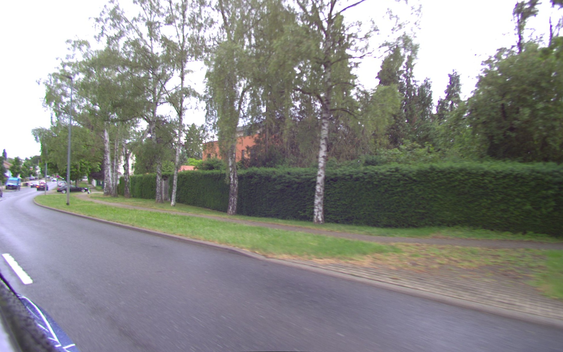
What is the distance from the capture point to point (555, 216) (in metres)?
9.31

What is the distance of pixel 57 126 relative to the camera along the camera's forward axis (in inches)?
1366

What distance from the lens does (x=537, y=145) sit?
13831 mm

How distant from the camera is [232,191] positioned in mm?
19371

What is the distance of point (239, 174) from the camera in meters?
18.2

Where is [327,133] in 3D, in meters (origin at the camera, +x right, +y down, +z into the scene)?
(2.05, -1.64, 11.89)

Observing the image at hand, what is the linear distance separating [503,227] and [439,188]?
2.32 metres

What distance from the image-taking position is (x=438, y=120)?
4170 centimetres

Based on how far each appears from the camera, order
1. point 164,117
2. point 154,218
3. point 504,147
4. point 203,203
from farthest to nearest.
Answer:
1. point 164,117
2. point 203,203
3. point 504,147
4. point 154,218

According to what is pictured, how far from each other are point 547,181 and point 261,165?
1494 centimetres

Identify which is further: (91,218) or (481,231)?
(91,218)

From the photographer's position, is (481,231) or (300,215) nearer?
(481,231)

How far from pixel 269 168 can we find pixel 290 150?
3265 millimetres

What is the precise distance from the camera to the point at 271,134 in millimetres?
24935

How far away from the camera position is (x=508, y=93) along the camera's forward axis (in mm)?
11956

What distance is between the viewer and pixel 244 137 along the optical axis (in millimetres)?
16320

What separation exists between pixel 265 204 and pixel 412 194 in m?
8.17

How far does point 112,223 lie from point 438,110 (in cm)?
4560

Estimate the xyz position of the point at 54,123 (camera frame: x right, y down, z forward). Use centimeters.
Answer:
(-2678, -595, 3516)

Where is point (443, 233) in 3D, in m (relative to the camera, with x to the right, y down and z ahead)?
(5.44, 1.87, 9.60)

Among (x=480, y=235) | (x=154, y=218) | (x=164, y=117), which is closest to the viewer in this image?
(x=480, y=235)

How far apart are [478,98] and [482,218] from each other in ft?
18.7
